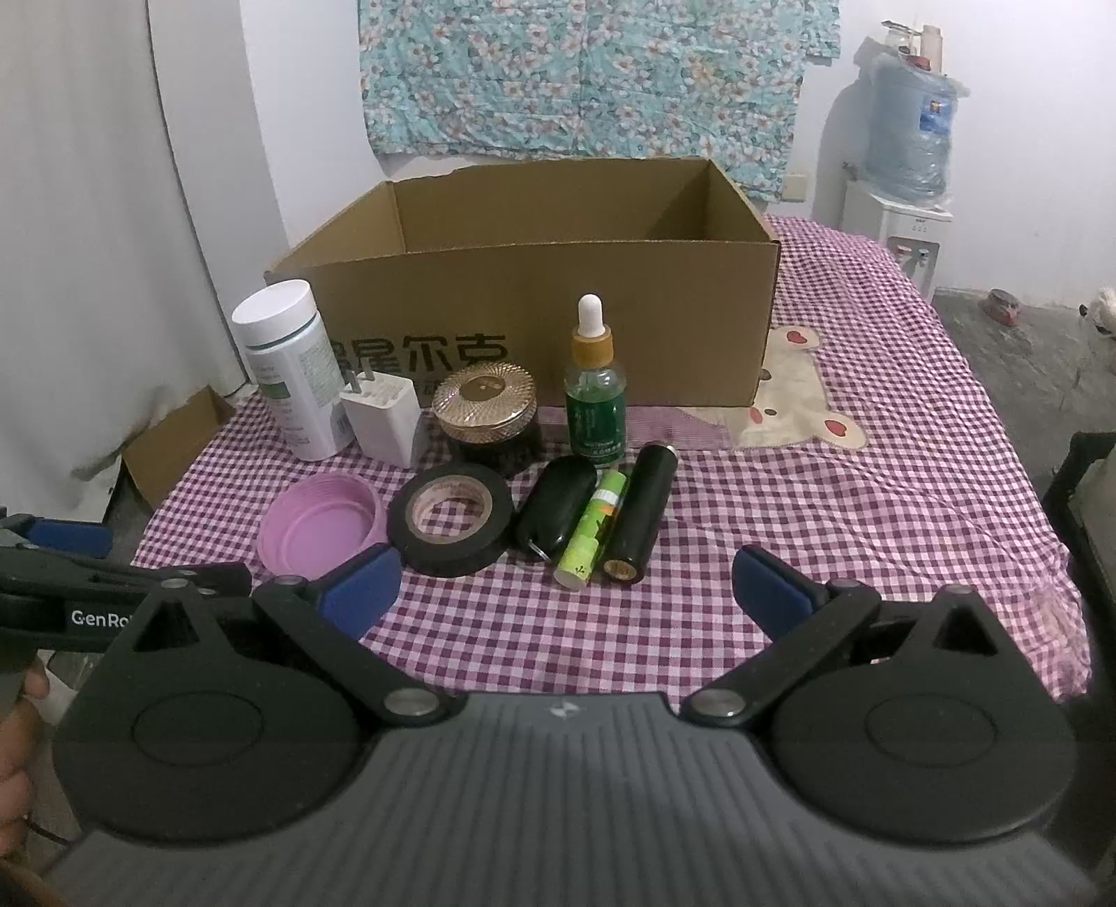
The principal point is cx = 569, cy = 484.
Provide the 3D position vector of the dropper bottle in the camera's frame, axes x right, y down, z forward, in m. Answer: (0.012, -0.031, 0.290)
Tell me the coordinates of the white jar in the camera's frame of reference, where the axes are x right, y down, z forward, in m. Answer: (-0.163, -0.059, 0.256)
